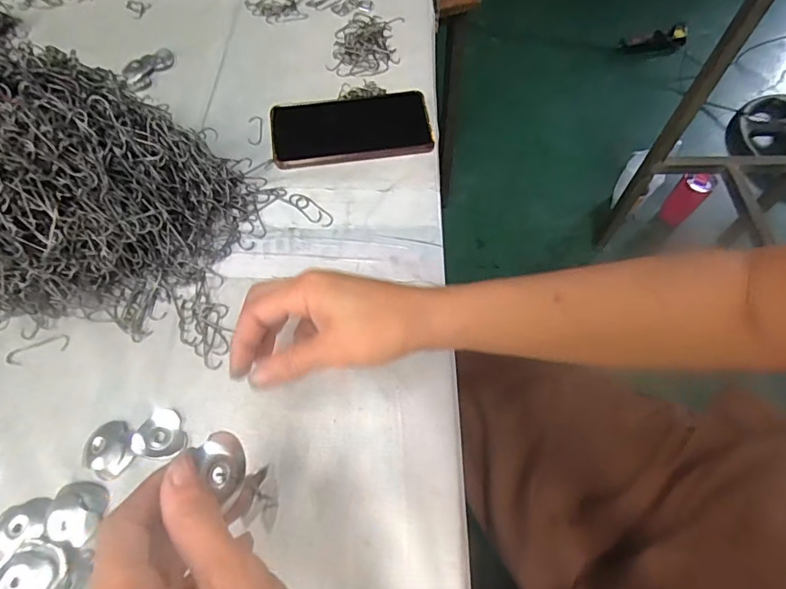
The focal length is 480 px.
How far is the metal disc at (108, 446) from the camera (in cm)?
35.1
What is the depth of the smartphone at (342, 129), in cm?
51.5
